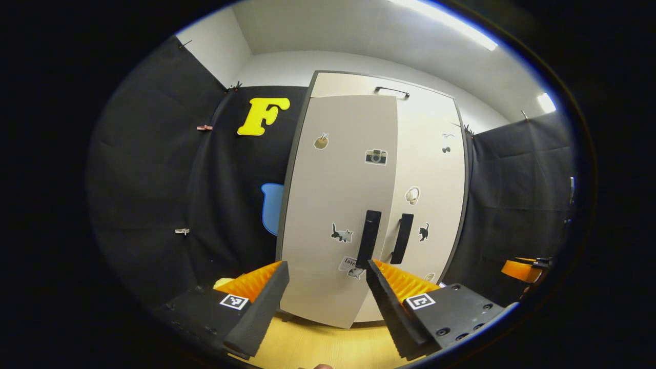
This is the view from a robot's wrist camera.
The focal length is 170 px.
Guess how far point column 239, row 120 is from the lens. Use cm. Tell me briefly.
The range from the camera to point column 239, row 120 is 83.0 cm.
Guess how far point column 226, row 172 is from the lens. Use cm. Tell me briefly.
The range from the camera to point column 226, row 172 is 79.0 cm.
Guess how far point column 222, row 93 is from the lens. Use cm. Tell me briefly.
The range from the camera to point column 222, row 93 is 81.1 cm.
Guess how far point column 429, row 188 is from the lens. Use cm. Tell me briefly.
The range from the camera to point column 429, row 188 is 35.1 cm.
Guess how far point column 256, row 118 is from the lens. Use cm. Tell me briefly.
The range from the camera to point column 256, row 118 is 83.2 cm.
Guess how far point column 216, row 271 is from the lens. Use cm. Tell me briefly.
The range from the camera to point column 216, row 271 is 73.2 cm.
